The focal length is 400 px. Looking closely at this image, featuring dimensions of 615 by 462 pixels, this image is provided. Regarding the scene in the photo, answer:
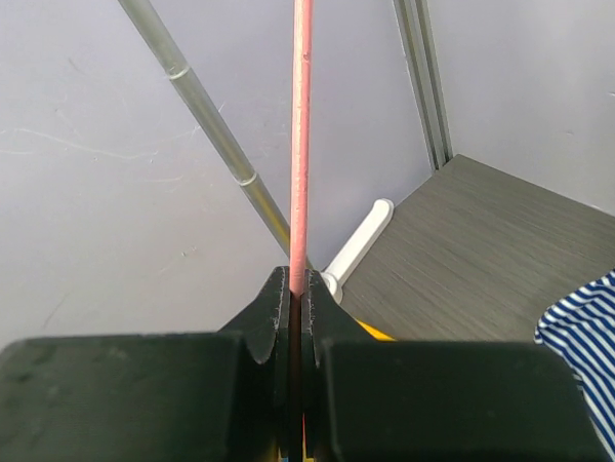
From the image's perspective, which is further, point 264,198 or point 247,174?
point 264,198

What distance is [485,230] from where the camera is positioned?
57.6cm

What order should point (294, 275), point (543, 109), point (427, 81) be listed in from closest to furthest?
1. point (294, 275)
2. point (543, 109)
3. point (427, 81)

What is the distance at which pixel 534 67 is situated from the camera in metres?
0.471

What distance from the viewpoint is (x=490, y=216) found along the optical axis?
58.9 cm

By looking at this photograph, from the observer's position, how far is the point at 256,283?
2.008 ft

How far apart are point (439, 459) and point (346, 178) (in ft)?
1.968

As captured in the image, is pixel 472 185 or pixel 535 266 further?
pixel 472 185

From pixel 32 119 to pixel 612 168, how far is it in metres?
0.633

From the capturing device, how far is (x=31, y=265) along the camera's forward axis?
424 millimetres

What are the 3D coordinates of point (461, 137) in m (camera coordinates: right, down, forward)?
(0.254, -0.154, 0.659)

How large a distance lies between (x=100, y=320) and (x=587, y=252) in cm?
61.8

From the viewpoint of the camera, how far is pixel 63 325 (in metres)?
0.476

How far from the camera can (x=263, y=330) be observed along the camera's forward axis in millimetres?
88

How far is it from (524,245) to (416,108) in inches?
10.34

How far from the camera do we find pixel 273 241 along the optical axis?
23.39 inches

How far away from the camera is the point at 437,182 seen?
671 millimetres

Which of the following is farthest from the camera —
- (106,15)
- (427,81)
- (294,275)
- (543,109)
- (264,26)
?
(427,81)

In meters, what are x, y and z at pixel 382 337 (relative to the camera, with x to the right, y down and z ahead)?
(0.096, 0.135, 0.510)

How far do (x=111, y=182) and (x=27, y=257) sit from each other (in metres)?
0.117

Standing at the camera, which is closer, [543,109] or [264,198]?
[264,198]

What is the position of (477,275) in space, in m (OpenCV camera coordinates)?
(0.227, 0.060, 0.536)

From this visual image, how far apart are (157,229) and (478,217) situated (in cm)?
45.0
